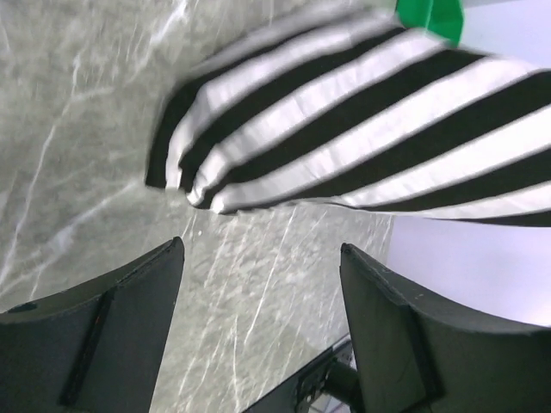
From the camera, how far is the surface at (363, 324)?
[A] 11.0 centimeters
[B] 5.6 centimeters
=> [A]
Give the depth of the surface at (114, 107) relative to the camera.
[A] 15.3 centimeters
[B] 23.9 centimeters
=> [B]
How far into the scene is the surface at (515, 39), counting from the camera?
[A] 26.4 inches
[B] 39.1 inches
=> [A]
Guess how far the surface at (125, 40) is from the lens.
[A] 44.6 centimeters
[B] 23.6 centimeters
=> [B]
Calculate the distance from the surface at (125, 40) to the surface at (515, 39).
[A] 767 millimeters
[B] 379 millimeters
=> [A]
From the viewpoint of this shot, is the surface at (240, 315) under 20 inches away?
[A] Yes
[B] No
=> [A]
